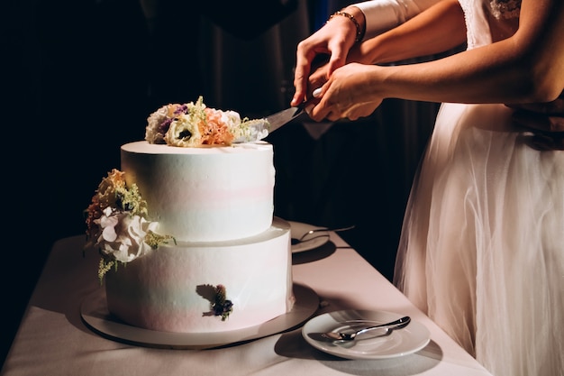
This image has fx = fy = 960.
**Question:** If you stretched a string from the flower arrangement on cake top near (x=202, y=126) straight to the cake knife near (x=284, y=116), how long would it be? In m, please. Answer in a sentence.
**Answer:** The distance from the flower arrangement on cake top near (x=202, y=126) to the cake knife near (x=284, y=116) is 0.24 m.

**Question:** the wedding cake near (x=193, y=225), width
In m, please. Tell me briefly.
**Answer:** Measured across, the wedding cake near (x=193, y=225) comes to 0.29 m.

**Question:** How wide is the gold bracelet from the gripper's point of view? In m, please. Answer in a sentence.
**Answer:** A gripper closing on the gold bracelet needs an opening of about 0.06 m.

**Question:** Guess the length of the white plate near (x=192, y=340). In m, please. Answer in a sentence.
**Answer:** Lengthwise, the white plate near (x=192, y=340) comes in at around 0.33 m.

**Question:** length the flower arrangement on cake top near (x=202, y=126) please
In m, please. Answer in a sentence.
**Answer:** From one end to the other, the flower arrangement on cake top near (x=202, y=126) is roughly 0.19 m.

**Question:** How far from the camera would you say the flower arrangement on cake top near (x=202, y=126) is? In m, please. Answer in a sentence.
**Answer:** In this image, the depth of the flower arrangement on cake top near (x=202, y=126) is roughly 1.47 m.

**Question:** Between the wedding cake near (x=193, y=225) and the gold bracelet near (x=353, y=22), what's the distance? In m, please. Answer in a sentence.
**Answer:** From the wedding cake near (x=193, y=225) to the gold bracelet near (x=353, y=22) it is 0.55 m.

